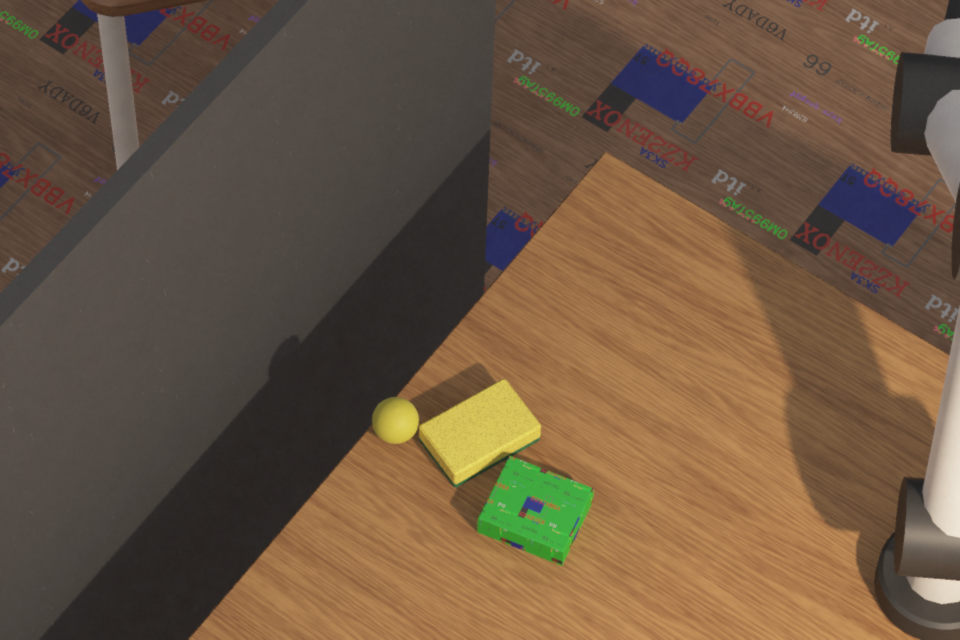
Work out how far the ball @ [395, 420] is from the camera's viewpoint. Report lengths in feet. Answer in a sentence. Its depth is about 9.9 ft.
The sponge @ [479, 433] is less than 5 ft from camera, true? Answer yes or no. No
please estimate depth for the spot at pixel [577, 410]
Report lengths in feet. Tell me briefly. Depth: 10.0 ft.
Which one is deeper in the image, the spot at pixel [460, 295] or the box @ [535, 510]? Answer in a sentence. The spot at pixel [460, 295] is further.
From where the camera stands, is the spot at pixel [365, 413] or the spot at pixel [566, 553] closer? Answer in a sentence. That's the spot at pixel [566, 553].
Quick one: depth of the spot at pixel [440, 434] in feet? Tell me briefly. Estimated at 9.9 ft.
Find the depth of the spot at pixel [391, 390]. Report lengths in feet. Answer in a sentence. That's 11.5 ft.
